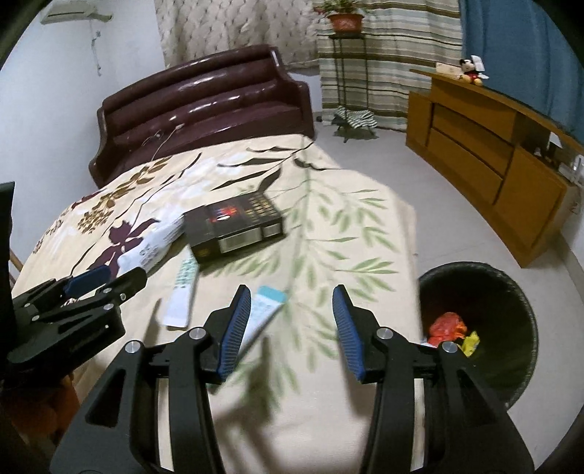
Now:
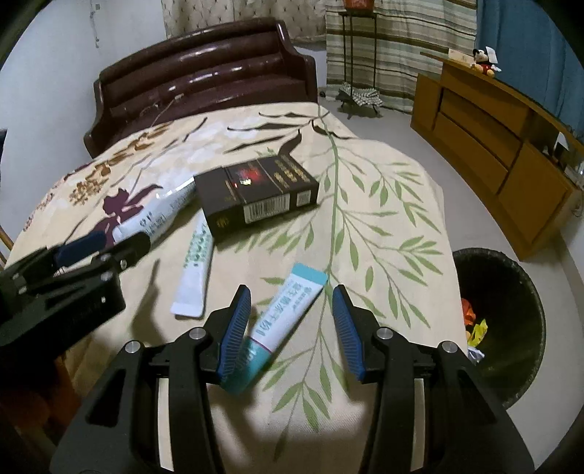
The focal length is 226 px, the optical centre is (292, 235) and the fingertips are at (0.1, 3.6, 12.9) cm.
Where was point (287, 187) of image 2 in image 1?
[257, 221]
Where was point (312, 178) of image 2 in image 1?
[280, 212]
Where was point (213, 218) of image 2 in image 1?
[196, 250]
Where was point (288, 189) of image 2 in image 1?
[258, 223]
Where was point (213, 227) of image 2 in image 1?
[197, 256]
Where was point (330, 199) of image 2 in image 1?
[297, 229]
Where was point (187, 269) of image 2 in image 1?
[177, 291]
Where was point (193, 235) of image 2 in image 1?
[182, 263]
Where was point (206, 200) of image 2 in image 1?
[191, 234]
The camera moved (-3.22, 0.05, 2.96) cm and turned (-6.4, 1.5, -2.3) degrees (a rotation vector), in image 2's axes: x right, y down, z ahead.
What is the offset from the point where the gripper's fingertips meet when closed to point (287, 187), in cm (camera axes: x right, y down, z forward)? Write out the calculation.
In image 1: (257, 221)
Lens distortion: small
Without the rotation = (257, 221) rotated by (6.4, -1.5, 2.3) degrees = (252, 194)
Shift in x = 252 - 287 = -35 px
Pixels from centre = 252 - 292 = -40 px
Depth = (focal length × move right - pixels from centre × move ahead) / shift = (226 × (-3.22) - (-40) × 2.96) / (-35) = (-727.72 - (-118.4)) / (-35) = -609.32 / (-35) = 17.4 cm
Right of the camera = (x - centre x) × depth / focal length = (287 - 292) × 17.4 / 226 = -0.4 cm
Down from the camera = (y - centre y) × depth / focal length = (187 - 235) × 17.4 / 226 = -3.7 cm
Offset = (right, down, depth) - fingertips = (-0.4, -3.7, 17.4) - (0.1, 3.6, 12.9) = (-0.5, -7.3, 4.5) cm
Would the fingertips close on that exact spot? no
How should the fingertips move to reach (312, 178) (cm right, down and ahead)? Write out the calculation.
In image 1: (280, 212)
Lens distortion: small
Without the rotation = (280, 212) rotated by (6.4, -1.5, 2.3) degrees = (275, 185)
Shift in x = 275 - 312 = -37 px
Pixels from centre = 275 - 292 = -17 px
Depth = (focal length × move right - pixels from centre × move ahead) / shift = (226 × (-3.22) - (-17) × 2.96) / (-37) = (-727.72 - (-50.32)) / (-37) = -677.4 / (-37) = 18.3 cm
Right of the camera = (x - centre x) × depth / focal length = (312 - 292) × 18.3 / 226 = 1.6 cm
Down from the camera = (y - centre y) × depth / focal length = (178 - 235) × 18.3 / 226 = -4.6 cm
Offset = (right, down, depth) - fingertips = (1.6, -4.6, 18.3) - (0.1, 3.6, 12.9) = (1.5, -8.2, 5.4) cm
Would the fingertips close on that exact spot? no
